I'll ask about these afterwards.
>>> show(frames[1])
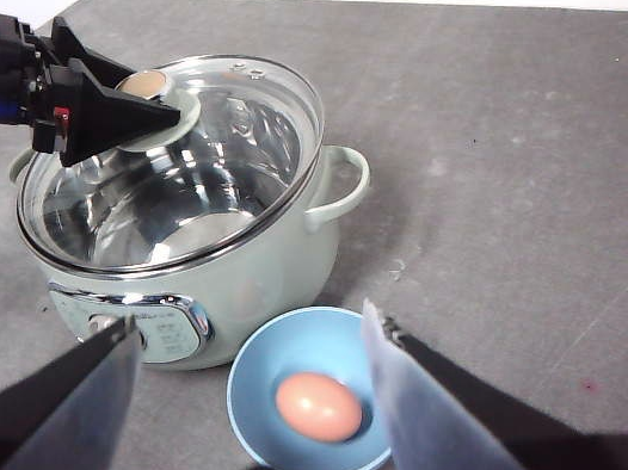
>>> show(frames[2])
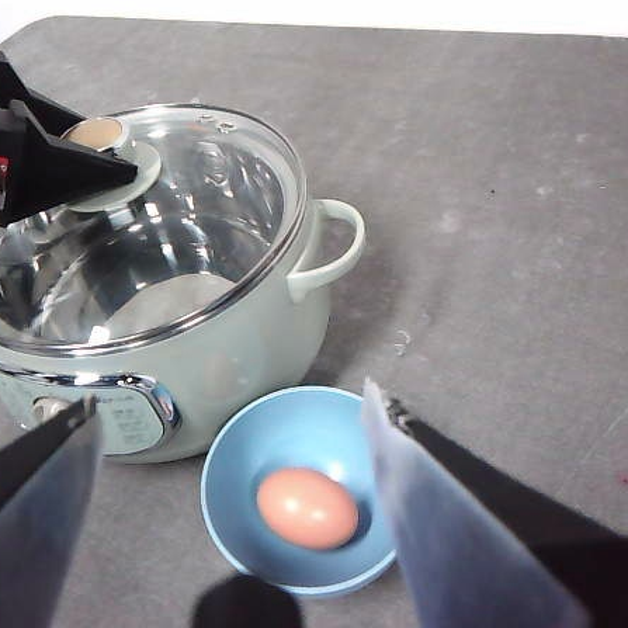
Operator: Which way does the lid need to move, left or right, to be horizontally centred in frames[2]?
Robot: Right.
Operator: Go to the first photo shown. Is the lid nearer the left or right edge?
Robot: Left.
